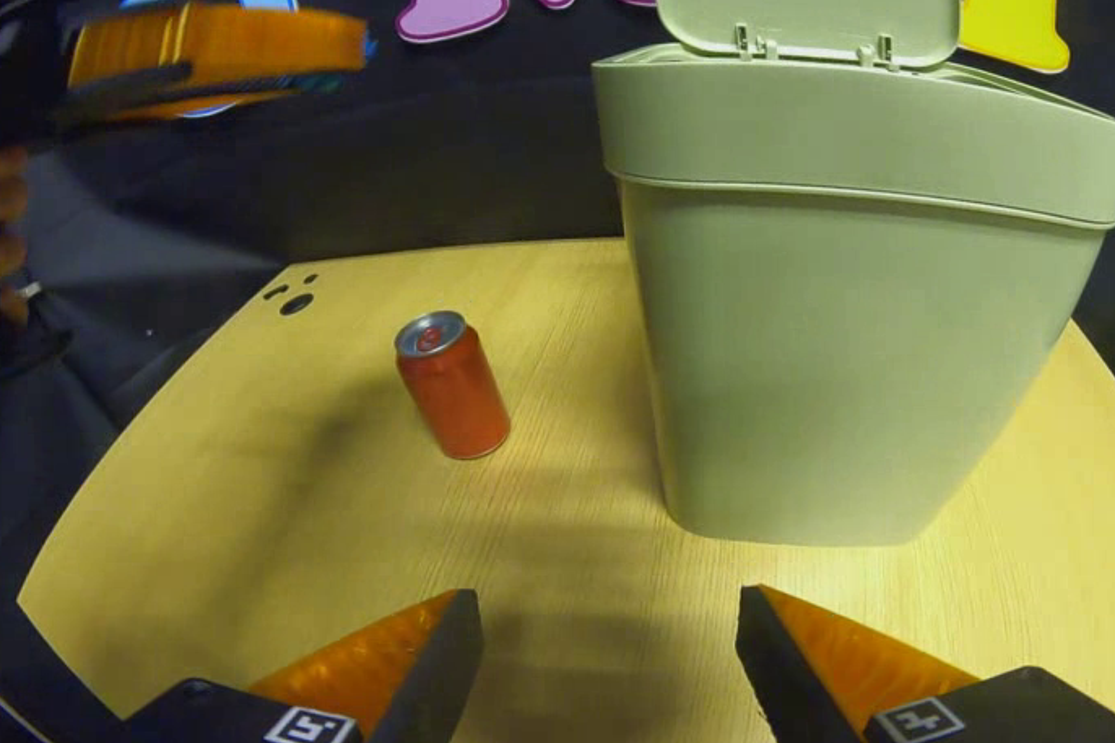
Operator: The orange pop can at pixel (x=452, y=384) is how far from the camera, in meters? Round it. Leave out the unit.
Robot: 0.35
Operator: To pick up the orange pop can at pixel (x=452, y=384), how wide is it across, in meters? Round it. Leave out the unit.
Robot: 0.06
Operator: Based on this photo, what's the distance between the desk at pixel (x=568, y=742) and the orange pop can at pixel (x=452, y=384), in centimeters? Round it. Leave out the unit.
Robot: 26
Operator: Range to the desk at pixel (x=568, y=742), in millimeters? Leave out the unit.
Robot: 218
